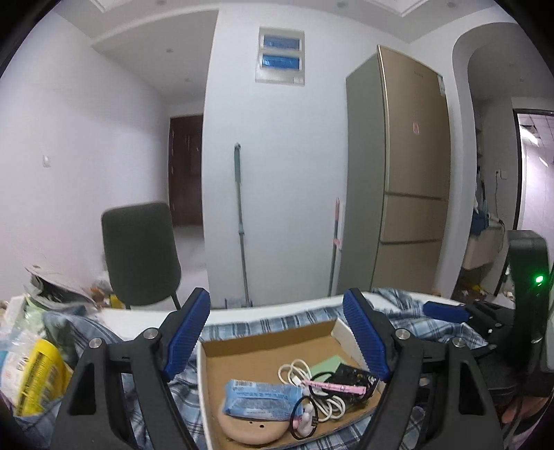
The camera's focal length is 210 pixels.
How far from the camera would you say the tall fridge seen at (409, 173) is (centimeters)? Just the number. 88.3
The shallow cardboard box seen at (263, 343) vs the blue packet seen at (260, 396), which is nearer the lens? blue packet
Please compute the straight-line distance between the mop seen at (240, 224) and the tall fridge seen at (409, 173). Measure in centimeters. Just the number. 102.2
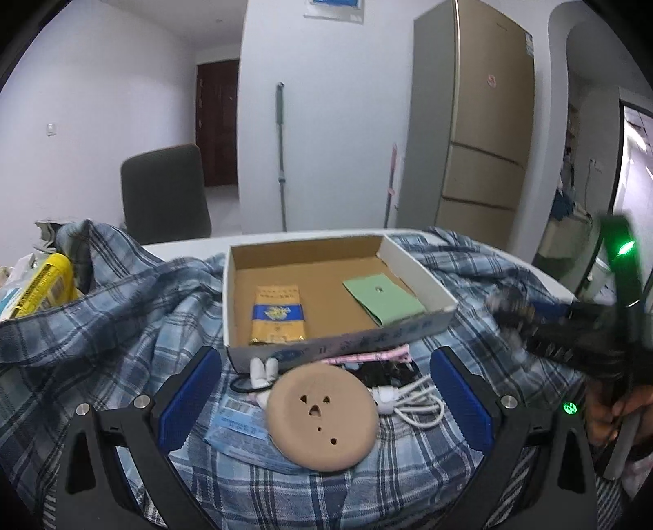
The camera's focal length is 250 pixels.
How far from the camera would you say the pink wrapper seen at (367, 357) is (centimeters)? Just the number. 20.3
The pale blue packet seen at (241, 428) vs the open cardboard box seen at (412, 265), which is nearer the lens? pale blue packet
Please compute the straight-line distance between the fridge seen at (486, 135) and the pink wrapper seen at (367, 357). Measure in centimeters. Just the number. 112.1
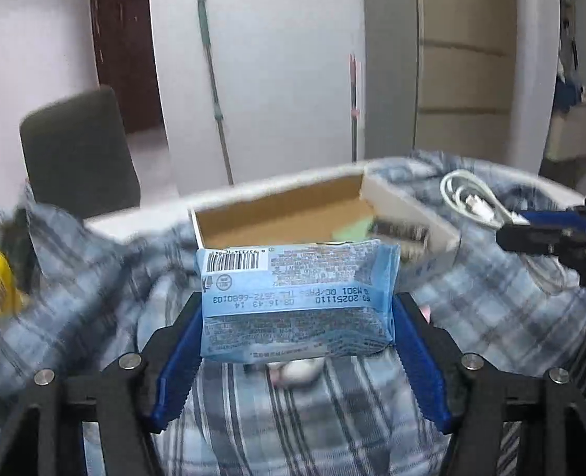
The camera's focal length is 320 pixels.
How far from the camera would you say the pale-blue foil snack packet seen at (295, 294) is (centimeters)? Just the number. 11.0
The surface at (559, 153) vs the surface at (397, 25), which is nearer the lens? surface at (397, 25)
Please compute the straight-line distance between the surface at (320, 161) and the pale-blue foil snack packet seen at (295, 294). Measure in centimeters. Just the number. 152.4
